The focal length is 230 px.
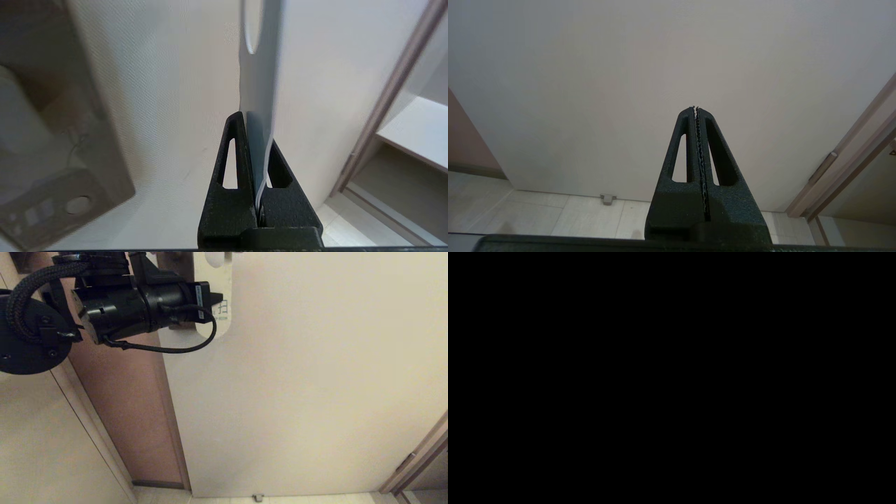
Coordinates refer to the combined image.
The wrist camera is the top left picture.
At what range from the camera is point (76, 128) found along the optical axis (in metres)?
0.15

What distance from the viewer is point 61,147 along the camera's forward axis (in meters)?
0.15

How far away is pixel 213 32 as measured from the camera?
195mm

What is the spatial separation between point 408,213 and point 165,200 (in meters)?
1.24

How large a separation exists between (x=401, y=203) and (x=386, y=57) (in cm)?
82.3

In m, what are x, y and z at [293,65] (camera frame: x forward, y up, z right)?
(0.312, 0.088, 0.096)

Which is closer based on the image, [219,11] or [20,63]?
[20,63]

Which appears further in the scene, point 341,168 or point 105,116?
point 341,168

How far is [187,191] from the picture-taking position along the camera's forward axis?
288mm

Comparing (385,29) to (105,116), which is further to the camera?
(385,29)

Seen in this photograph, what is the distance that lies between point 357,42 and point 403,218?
0.99 metres

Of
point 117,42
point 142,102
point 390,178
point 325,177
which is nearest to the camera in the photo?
point 117,42

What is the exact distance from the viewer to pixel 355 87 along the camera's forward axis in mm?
560

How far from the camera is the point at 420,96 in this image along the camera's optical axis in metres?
1.18

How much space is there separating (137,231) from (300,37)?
0.31m

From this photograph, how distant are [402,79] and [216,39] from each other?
2.857 ft

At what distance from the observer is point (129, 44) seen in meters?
0.15

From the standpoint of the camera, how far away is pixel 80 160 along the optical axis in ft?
0.52

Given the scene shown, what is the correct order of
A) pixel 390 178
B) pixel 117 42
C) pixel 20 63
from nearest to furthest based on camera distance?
pixel 20 63 < pixel 117 42 < pixel 390 178

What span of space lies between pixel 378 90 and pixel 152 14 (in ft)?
2.67

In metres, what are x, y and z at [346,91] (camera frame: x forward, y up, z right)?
(0.527, 0.089, 0.288)

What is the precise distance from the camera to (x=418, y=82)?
3.287 ft

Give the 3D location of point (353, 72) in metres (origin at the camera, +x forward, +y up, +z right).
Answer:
(0.498, 0.126, 0.288)
